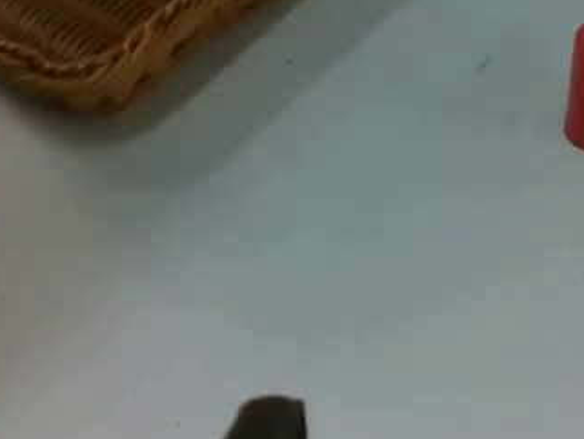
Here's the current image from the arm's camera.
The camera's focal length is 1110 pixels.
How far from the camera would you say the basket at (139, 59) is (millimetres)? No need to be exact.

The basket at (139, 59) sits about 513 millimetres away.

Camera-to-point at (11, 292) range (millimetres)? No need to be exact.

About 499 millimetres.

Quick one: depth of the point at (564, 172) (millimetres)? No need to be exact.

508 millimetres from the camera.

